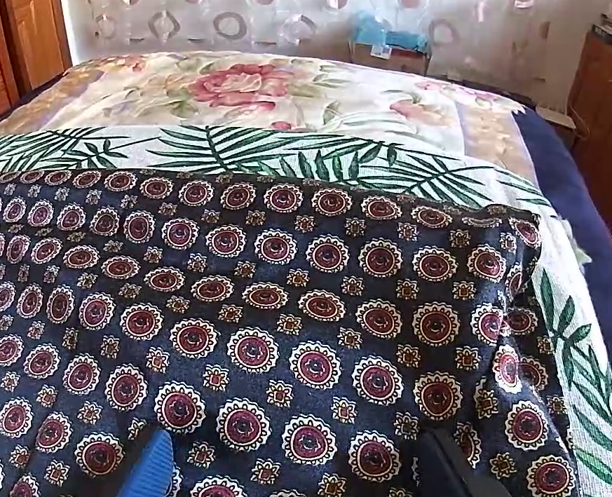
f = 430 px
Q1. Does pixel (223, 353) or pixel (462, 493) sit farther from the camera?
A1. Pixel (223, 353), it's more distant.

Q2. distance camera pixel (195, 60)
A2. About 1185 mm.

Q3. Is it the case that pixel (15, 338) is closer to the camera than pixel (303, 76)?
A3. Yes

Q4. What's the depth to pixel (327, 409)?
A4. Roughly 114 mm from the viewpoint.

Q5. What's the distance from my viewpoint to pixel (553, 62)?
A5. 1557 mm.

